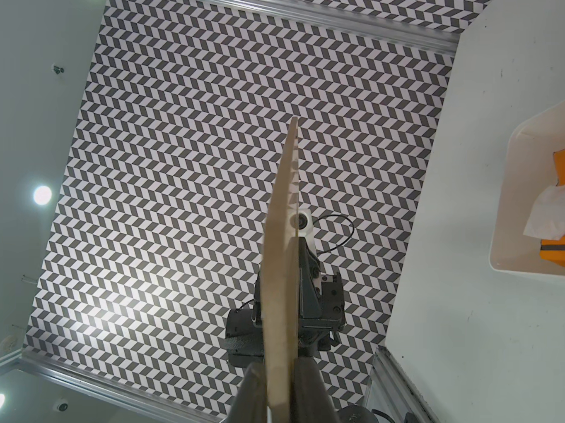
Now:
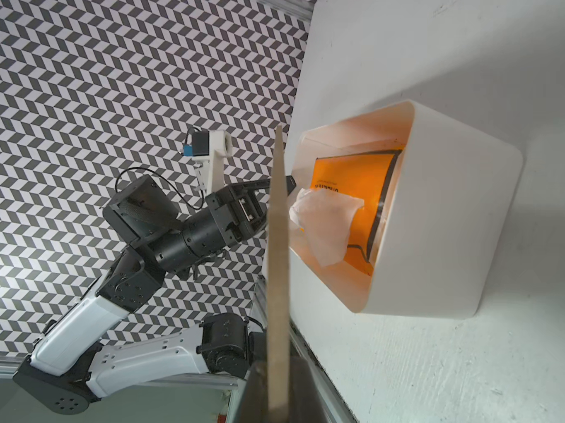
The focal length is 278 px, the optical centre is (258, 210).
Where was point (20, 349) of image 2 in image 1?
[144, 383]
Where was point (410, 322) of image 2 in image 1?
out of view
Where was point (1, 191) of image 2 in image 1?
[145, 234]
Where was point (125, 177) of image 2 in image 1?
[244, 225]
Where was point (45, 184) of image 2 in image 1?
[178, 229]
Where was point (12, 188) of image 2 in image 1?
[153, 231]
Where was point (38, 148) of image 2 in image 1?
[176, 197]
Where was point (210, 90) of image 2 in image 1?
[334, 136]
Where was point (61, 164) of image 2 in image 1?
[192, 211]
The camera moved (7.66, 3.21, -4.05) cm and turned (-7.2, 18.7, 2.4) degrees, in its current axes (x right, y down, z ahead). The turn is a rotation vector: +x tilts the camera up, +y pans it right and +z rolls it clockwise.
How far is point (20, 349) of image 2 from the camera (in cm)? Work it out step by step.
In image 1: (144, 383)
Lens distortion: small, but non-square pixels can throw off triangulation
Estimated depth ≈ 65.0 cm
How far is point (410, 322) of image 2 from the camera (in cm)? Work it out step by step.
In image 1: out of view, so can't triangulate
Estimated depth ≈ 23.9 cm
